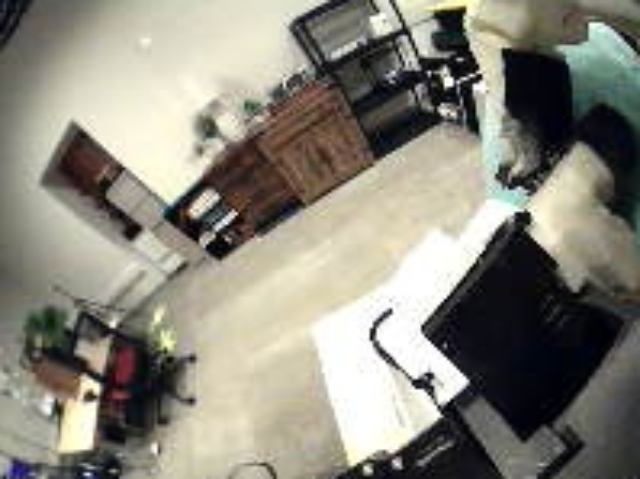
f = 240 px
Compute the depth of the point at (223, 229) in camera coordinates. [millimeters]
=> Maybe 2469 millimeters.
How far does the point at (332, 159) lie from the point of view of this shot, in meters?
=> About 2.132 meters.
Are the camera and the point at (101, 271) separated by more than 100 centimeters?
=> yes
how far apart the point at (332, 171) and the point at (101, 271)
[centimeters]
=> Estimated: 312.7 centimeters.
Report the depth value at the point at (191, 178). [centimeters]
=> Its depth is about 212.8 centimeters.
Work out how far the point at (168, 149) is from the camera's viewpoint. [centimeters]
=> I'd estimate 191.2 centimeters.
